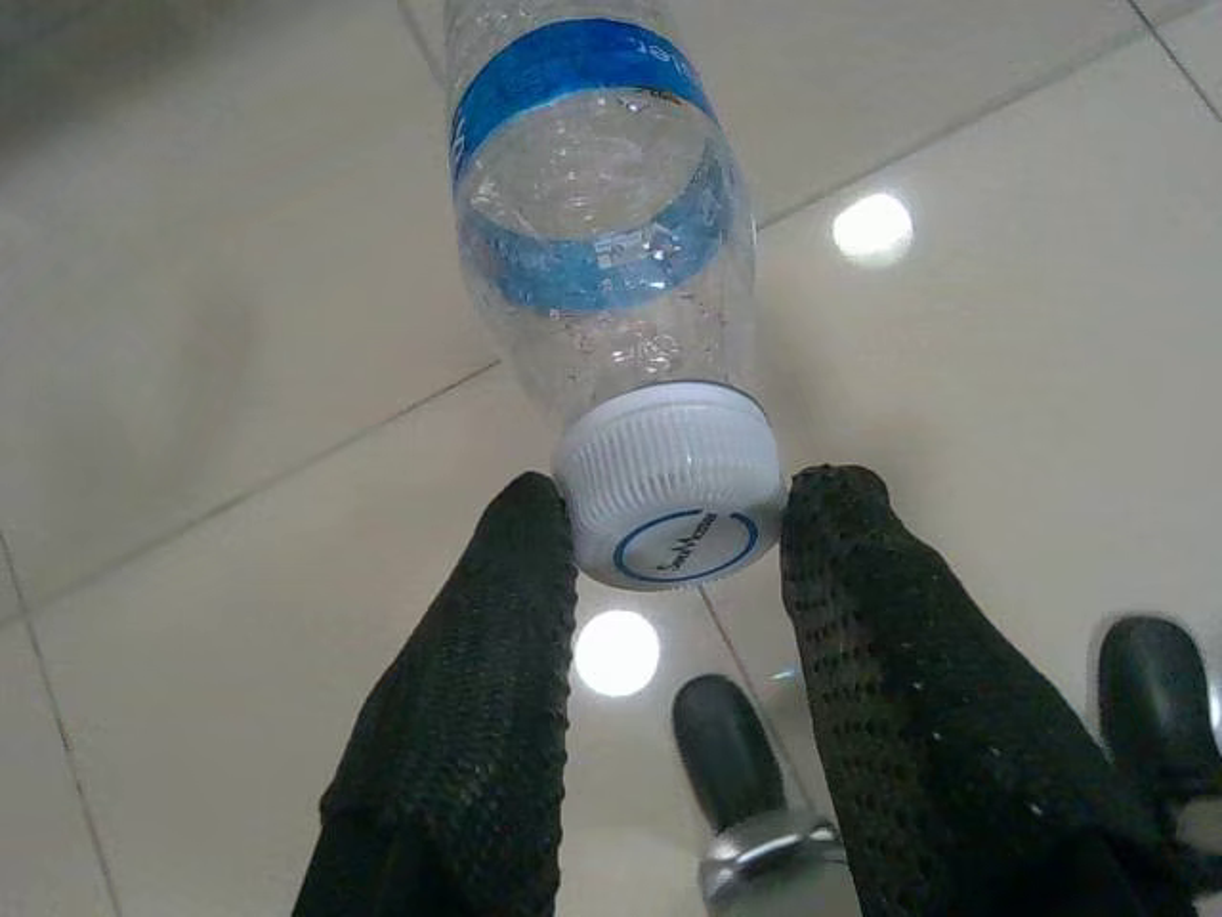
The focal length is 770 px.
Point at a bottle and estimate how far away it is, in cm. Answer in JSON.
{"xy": [604, 214], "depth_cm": 11.2}
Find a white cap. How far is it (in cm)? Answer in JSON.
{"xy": [669, 472], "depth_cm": 8.9}
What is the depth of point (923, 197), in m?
0.630
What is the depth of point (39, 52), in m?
0.881
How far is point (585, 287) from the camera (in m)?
0.110
